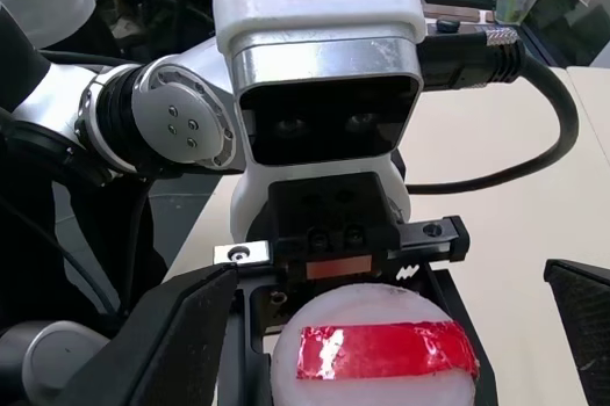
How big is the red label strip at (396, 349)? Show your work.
True span ≈ 3.6 cm
Edge pixels: (300, 351), (472, 349)
Span in the image = √((472 − 300)² + (351 − 349)²) = 172 px
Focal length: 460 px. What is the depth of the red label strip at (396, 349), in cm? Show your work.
Depth = focal length × true span ÷ span in the image = 460 × 3.6 ÷ 172 = 9.6 cm
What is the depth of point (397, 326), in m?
0.09
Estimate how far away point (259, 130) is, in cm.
10.7
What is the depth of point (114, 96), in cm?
25.7
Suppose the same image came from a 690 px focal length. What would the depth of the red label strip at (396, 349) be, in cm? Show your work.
Depth = focal length × true span ÷ span in the image = 690 × 3.6 ÷ 172 = 14.4 cm
